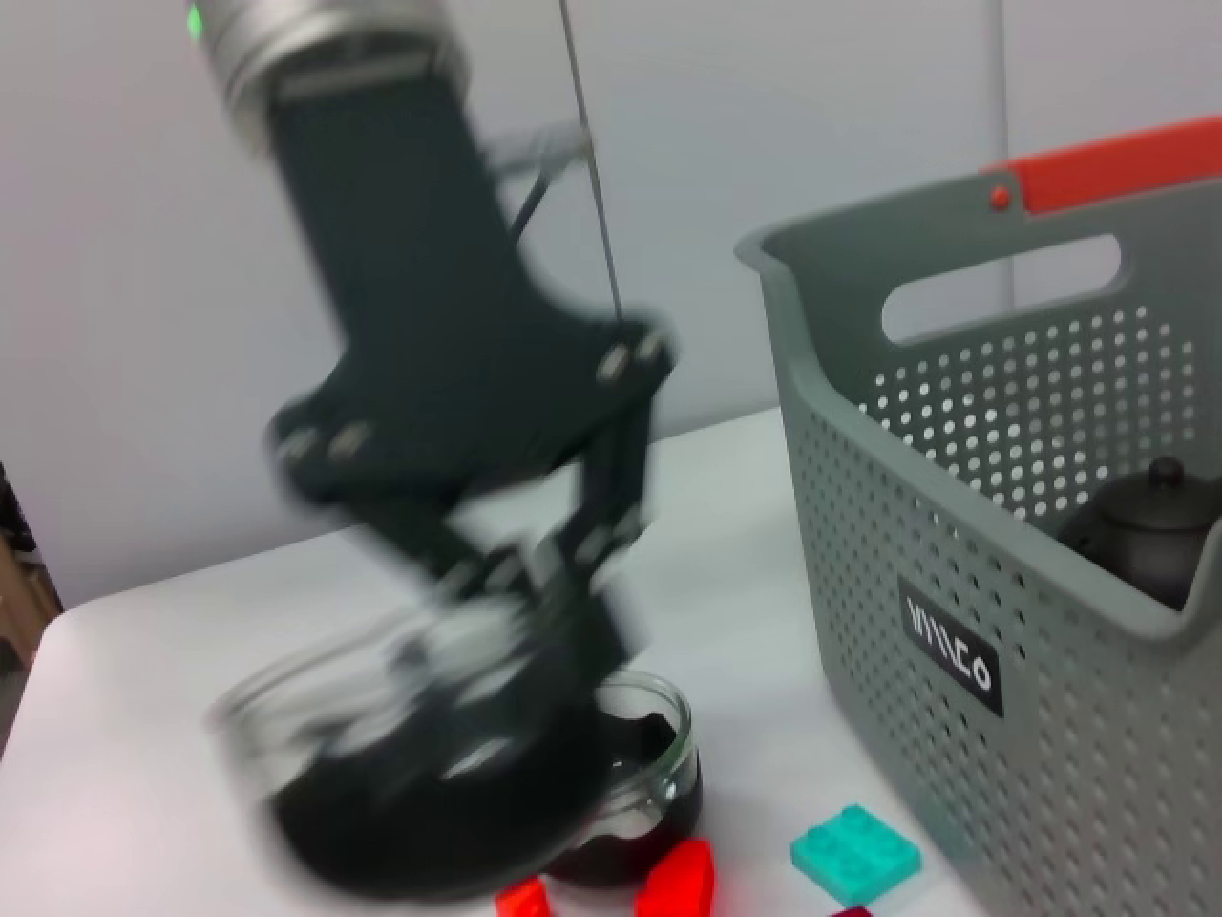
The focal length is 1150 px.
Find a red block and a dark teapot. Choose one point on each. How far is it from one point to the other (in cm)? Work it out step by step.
Red block: at (680, 883), depth: about 38.1 cm
Dark teapot: at (1148, 520), depth: about 47.4 cm
Gap in the image plane: about 22.6 cm
Depth gap = 47.4 - 38.1 = 9.3 cm
Total distance = sqrt(gap in the image plane^2 + depth gap^2) = sqrt(22.6^2 + 9.3^2) = 24.4 cm
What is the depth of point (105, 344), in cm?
67.9
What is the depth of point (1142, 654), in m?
0.24
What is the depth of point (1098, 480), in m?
0.53
